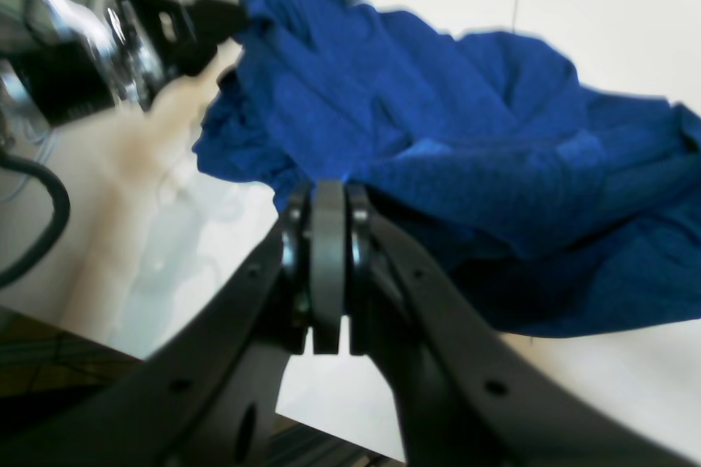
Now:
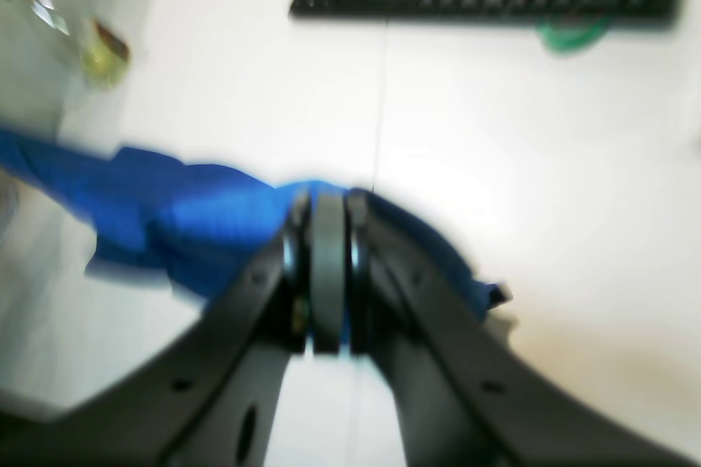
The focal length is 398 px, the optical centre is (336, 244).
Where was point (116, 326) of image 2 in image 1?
[170, 268]
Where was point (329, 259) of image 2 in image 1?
moved
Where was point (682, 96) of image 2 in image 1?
out of view
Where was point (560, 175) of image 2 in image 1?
out of view
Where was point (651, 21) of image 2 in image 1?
out of view
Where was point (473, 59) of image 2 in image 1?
out of view
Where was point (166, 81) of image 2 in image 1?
out of view
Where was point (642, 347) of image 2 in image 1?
out of view
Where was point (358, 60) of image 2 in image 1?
out of view
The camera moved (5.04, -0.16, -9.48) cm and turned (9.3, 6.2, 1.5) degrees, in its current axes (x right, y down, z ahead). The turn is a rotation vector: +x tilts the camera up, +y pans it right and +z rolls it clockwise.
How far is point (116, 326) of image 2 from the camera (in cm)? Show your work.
Same point in image 1: (170, 268)
Lens distortion: small
Without the rotation = (170, 268) rotated by (-9.3, -6.2, -1.5) degrees = (113, 343)
Parallax in y = 343 - 326 = 17 px
Pixels from centre = 343 - 244 = 99 px
Depth = (focal length * move down - pixels from centre * move ahead) / parallax = (398 * (-0.16) - 99 * (-9.48)) / 17 = (-63.68 - (-938.52)) / 17 = 874.84 / 17 = 51.5 cm
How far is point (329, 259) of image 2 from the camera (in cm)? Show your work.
Same point in image 1: it moved, so can't triangulate
Depth by eye ≈ 9.4 cm
